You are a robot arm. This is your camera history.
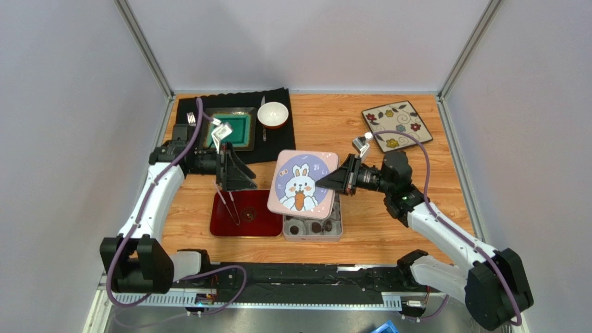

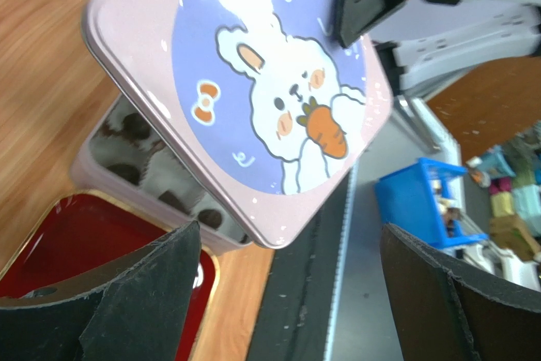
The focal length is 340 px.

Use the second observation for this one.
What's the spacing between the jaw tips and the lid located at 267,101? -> 4.0 inches
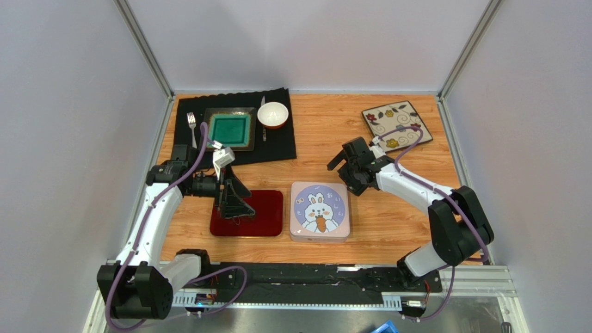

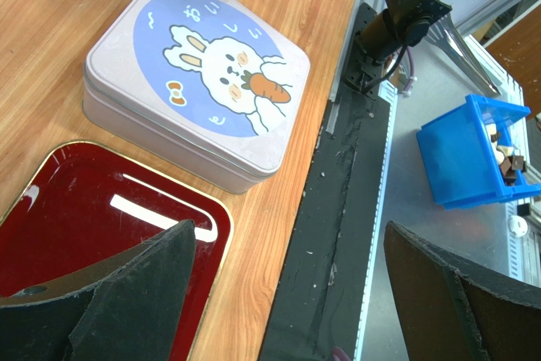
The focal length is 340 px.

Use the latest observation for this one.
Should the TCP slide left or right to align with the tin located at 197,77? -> left
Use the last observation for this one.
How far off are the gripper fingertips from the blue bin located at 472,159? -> 17.2 inches
